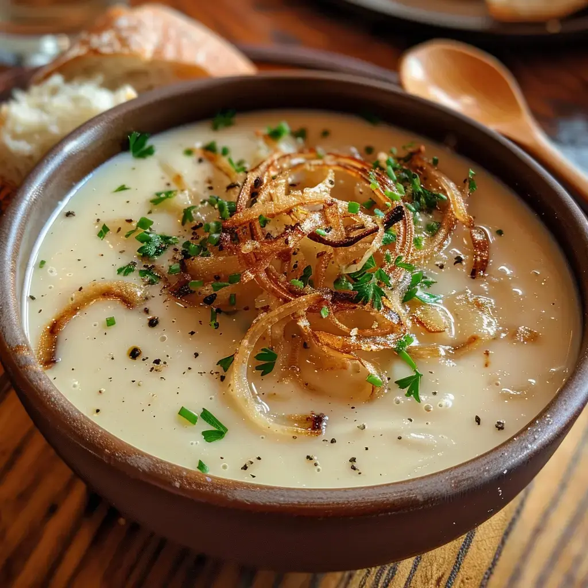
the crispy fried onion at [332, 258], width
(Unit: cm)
Roughly 6.6 cm.
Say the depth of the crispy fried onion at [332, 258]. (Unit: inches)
Roughly 10.2 in.
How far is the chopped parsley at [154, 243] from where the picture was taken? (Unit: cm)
Roughly 27.1 cm.
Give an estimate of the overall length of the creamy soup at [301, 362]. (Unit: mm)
Roughly 137 mm.
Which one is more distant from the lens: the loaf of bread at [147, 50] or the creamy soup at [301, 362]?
The loaf of bread.
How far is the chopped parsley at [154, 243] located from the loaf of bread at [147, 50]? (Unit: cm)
Roughly 10.6 cm.
